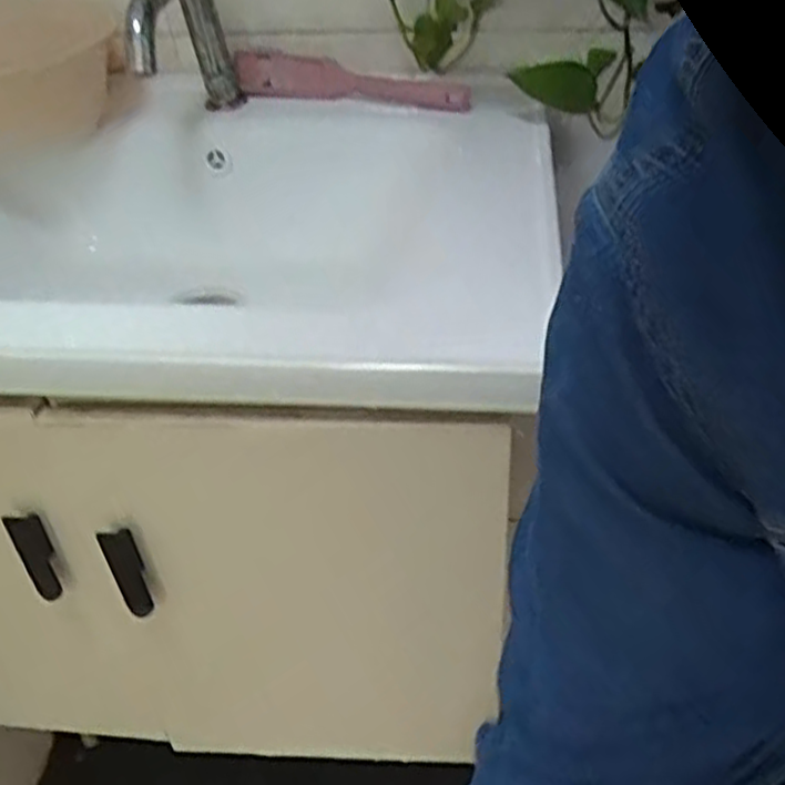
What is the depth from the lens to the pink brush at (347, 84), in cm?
82.5
